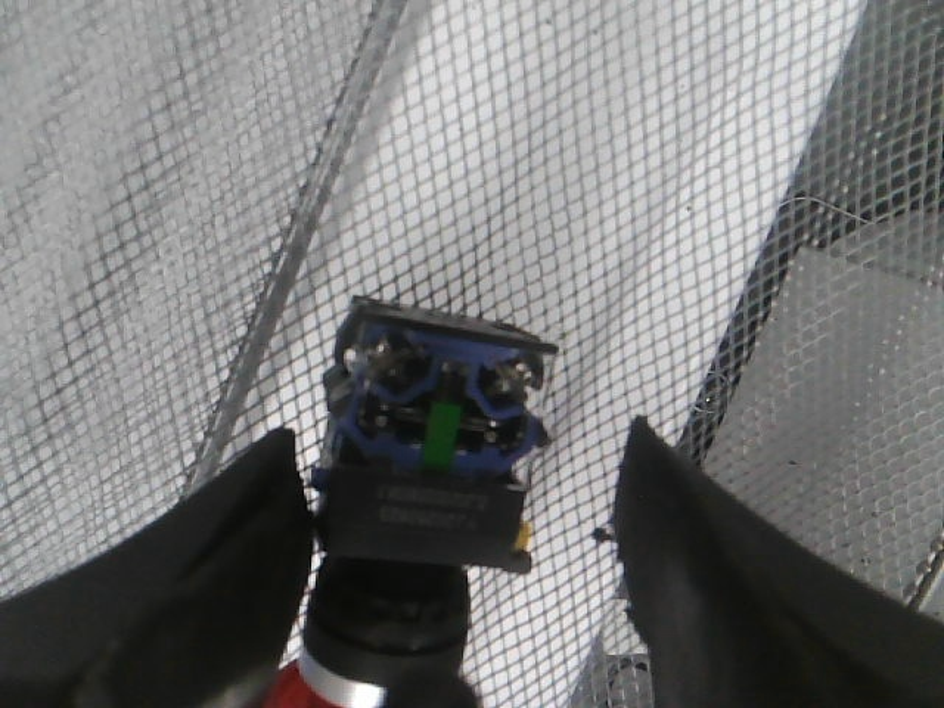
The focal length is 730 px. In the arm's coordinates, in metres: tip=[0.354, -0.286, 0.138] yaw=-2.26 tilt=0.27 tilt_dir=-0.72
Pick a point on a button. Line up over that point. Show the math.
Button: at (438, 428)
Going straight down, the gripper lands at: (469, 525)
Offset right in the picture ≈ -0.005 m
Offset up in the picture ≈ 0.015 m
Picture right, in the arm's axes = (cos(yaw), sin(yaw)) = (cos(-2.26), sin(-2.26)) = (-0.636, -0.772)
Picture up, in the arm's axes = (-sin(yaw), cos(yaw)) = (0.772, -0.636)
Move = offset right × picture right + offset up × picture up = -0.005 × (-0.636, -0.772) + 0.015 × (0.772, -0.636) = (0.015, -0.006) m
New position = tip + move = (0.354, -0.286) + (0.015, -0.006) = (0.369, -0.292) m
Length of the move = √(0.015² + (-0.006)²) = 0.016 m
Lined up before the move (within 0.02 m)? 0.016 < 0.02, so yes
